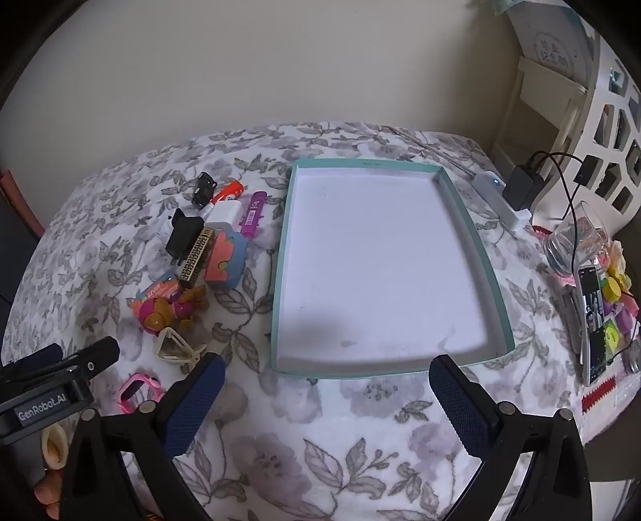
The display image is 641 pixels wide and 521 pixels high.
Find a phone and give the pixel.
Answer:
(593, 320)

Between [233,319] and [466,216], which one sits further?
[466,216]

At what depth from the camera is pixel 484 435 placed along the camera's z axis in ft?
0.182

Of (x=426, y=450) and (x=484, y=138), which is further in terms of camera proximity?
(x=484, y=138)

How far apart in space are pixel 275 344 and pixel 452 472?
0.672 ft

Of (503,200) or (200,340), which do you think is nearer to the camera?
(200,340)

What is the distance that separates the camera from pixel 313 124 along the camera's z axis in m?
0.459

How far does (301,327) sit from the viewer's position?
231 mm

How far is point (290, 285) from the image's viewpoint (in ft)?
0.835

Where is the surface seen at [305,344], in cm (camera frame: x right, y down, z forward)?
(-1.8, 5.7, 22.3)

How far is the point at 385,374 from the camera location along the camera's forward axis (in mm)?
186

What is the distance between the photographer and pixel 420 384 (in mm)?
201

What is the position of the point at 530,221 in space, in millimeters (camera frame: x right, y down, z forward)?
(362, -107, 313)

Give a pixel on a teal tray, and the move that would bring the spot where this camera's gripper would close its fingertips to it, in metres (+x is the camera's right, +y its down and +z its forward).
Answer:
[491,276], offset (0.182, -0.043, 0.098)

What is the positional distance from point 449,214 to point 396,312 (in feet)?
0.585

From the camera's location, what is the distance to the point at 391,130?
444 mm

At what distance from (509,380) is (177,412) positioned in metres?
0.282

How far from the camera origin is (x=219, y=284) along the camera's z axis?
0.805 feet

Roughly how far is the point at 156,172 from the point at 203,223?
30.0 centimetres

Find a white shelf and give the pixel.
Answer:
[609, 104]

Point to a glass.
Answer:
[569,239]
